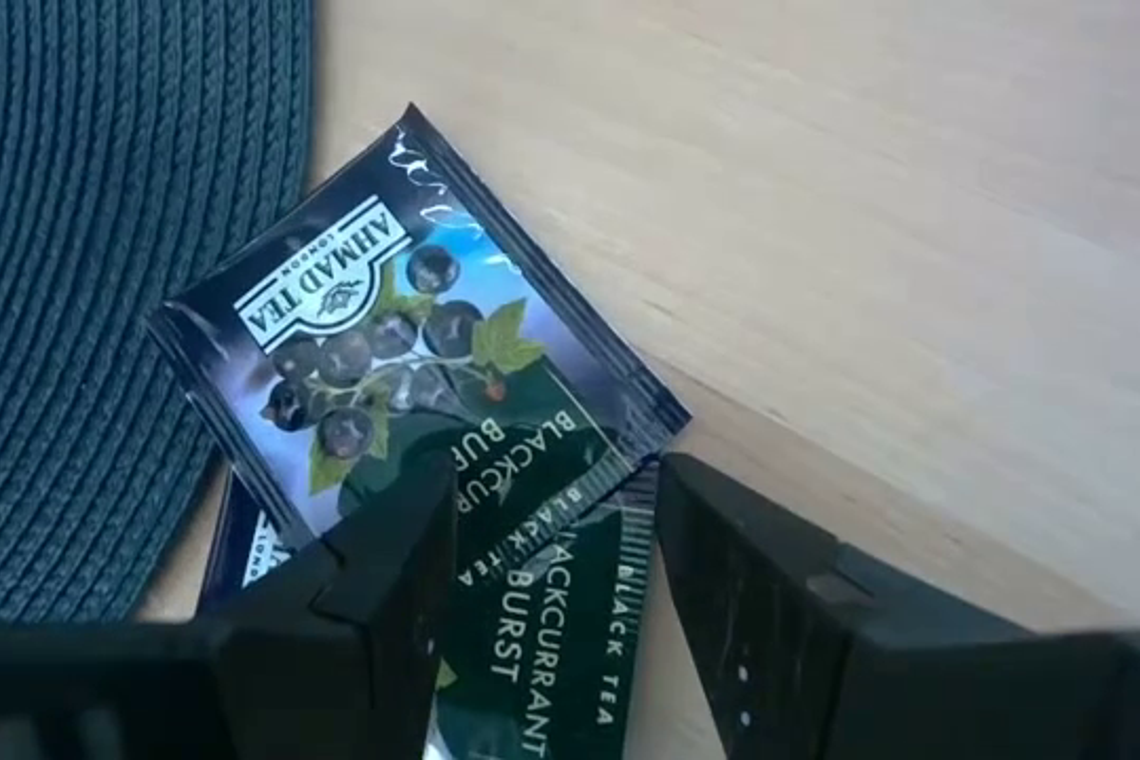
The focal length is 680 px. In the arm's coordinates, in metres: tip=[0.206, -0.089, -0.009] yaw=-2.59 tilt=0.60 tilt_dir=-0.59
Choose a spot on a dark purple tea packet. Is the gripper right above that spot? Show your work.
Dark purple tea packet: pixel (397, 347)
Going straight down, the gripper lands at: (568, 495)
Gap right in the picture ~ -0.029 m
Gap up in the picture ~ 0.025 m
Picture right, in the arm's axes = (cos(yaw), sin(yaw)) = (cos(-2.59), sin(-2.59)) = (-0.852, -0.524)
Picture up, in the arm's axes = (-sin(yaw), cos(yaw)) = (0.524, -0.852)
Move = gap right * picture right + gap up * picture up = -0.029 * (-0.852, -0.524) + 0.025 * (0.524, -0.852) = (0.038, -0.006) m
Target = tip + move = (0.206, -0.089) + (0.038, -0.006) = (0.244, -0.095) m
Length of the move = sqrt(0.038**2 + (-0.006)**2) = 0.038 m
Lined up (within 0.02 m)? 0.038 >= 0.02, so no
